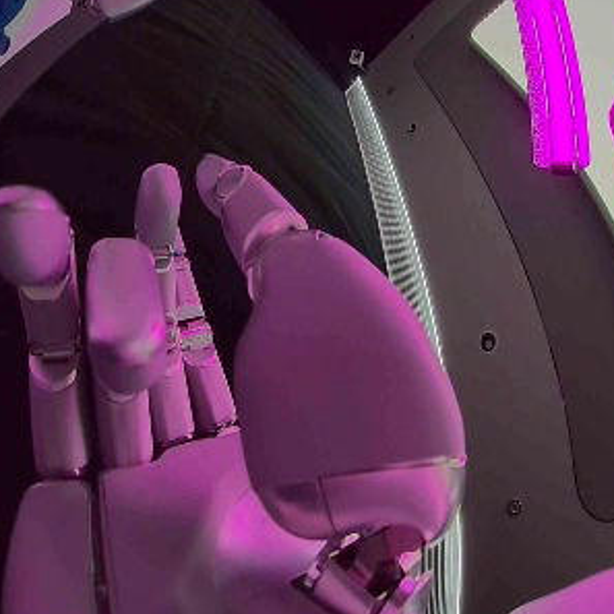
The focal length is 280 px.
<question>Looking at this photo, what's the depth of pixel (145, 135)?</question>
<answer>74.6 cm</answer>
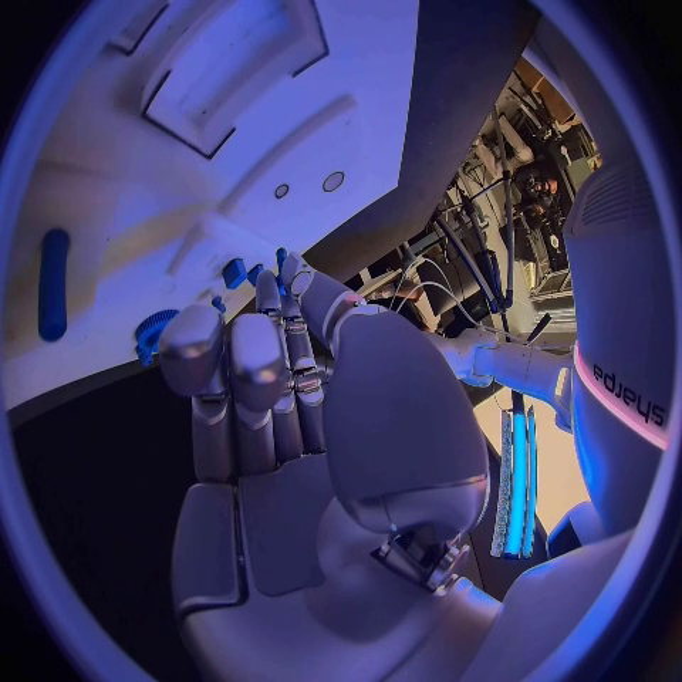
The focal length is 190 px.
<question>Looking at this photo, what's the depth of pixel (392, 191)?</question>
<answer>24.4 cm</answer>
